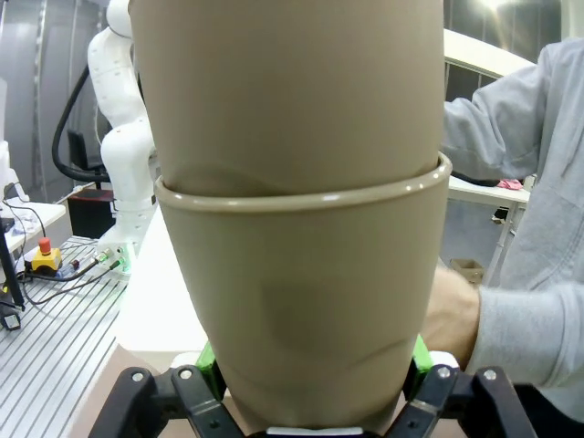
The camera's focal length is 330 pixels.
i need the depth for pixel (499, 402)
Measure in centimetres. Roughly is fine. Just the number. 7
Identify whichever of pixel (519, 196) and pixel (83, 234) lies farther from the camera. pixel (83, 234)
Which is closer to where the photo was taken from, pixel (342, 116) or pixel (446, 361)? pixel (342, 116)
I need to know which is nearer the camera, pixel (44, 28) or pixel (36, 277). pixel (36, 277)
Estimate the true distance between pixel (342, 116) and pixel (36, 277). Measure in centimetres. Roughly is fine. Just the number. 101
